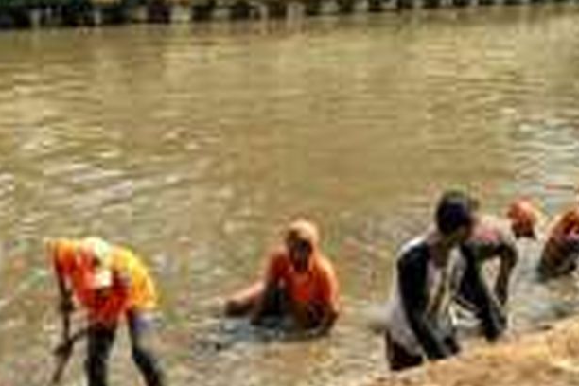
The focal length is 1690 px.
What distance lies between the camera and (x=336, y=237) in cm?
1580

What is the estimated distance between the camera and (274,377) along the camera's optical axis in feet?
38.0

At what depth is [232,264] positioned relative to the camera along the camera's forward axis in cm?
1460

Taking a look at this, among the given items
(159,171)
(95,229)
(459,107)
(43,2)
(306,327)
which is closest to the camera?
(306,327)

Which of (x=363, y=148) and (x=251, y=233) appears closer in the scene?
(x=251, y=233)

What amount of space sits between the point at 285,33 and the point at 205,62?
491cm

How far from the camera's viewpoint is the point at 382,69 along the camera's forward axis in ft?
93.9

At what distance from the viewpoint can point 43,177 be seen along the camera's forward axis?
18.1m

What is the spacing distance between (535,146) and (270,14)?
13.5m

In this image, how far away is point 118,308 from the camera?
10118mm

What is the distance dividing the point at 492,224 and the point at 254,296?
2.12 meters

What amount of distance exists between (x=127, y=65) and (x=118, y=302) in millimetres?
17247

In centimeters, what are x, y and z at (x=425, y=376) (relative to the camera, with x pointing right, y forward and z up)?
(72, 894, -97)

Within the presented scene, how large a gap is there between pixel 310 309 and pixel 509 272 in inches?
60.0

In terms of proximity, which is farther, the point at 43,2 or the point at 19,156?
the point at 43,2

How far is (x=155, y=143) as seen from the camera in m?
20.5

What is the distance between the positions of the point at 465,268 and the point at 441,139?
38.8 feet

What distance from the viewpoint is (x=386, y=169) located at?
19.4 metres

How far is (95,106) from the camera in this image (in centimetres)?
2297

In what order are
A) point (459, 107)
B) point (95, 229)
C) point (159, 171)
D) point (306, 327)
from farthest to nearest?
1. point (459, 107)
2. point (159, 171)
3. point (95, 229)
4. point (306, 327)

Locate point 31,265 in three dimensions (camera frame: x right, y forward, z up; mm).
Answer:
(-2176, 14281, -611)

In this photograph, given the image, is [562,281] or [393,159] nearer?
[562,281]

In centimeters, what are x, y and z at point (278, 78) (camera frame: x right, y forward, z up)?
(-17, 2655, 179)
